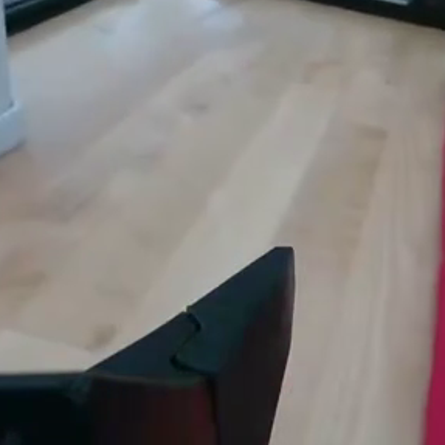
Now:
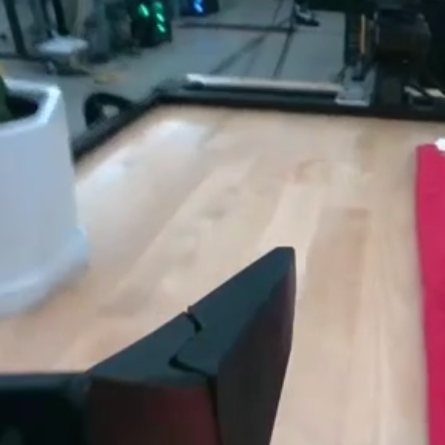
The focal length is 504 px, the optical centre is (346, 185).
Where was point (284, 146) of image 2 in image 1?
[298, 38]
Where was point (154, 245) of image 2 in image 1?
[112, 134]
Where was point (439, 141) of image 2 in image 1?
out of view
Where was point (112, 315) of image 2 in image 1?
[34, 217]
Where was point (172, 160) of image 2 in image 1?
[161, 34]
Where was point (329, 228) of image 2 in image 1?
[335, 146]
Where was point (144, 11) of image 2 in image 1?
out of view
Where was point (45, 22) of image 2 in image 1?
out of view
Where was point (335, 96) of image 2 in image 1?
out of view
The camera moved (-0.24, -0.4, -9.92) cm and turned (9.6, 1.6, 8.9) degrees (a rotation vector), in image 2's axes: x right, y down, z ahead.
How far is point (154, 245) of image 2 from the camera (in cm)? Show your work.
In image 1: (112, 134)
Lens distortion: small
Without the rotation = (112, 134) rotated by (-9.6, -1.6, -8.9) degrees = (95, 257)
Shift in x = 95 - 154 = -59 px
Pixels from centre = 95 - 346 = -251 px
Depth = (focal length · move right - pixels from centre · move ahead) / shift = (504 · (-0.24) - (-251) · (-9.92)) / (-59) = (-120.96 - 2489.92) / (-59) = -2610.88 / (-59) = 44.3 cm
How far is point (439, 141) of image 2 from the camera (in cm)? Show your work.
In image 1: out of view, so can't triangulate
Estimated depth ≈ 68.4 cm
